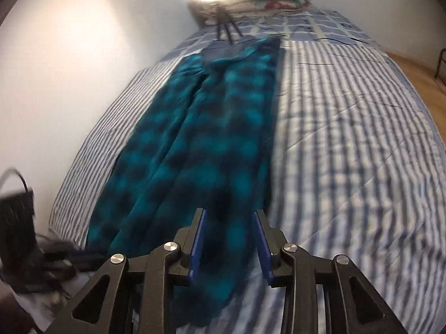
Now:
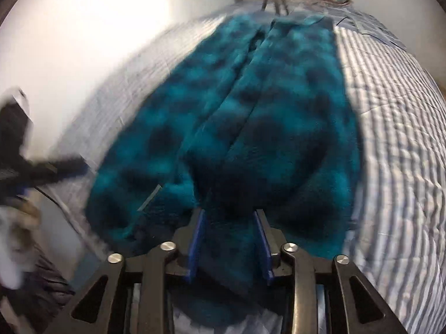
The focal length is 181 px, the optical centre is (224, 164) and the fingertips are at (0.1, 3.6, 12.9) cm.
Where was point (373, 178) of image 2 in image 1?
[291, 216]
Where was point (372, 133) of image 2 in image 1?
[297, 167]
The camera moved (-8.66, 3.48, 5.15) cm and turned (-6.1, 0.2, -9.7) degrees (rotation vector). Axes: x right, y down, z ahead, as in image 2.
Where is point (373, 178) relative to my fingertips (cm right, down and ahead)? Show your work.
Same point in image 1: (291, 216)
Lens distortion: too large to triangulate
Depth by eye ≈ 13.3 cm
Right of the camera ≈ 14.9 cm
Down from the camera ≈ 1.3 cm
From the fingertips = (right, down, depth) - fingertips = (14.9, 1.3, 13.3) - (0.1, 3.6, 12.9) = (14.8, -2.3, 0.4) cm
If I closed now, would that point be between the fingertips? no
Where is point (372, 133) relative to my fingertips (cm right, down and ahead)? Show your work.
Same point in image 1: (297, 167)
Lens distortion: too large to triangulate
Depth by eye ≈ 15.7 cm
Right of the camera ≈ 17.5 cm
Down from the camera ≈ -3.7 cm
From the fingertips = (right, down, depth) - fingertips = (17.5, -3.7, 15.7) - (0.1, 3.6, 12.9) = (17.4, -7.3, 2.8) cm
If I closed now, would that point be between the fingertips? no
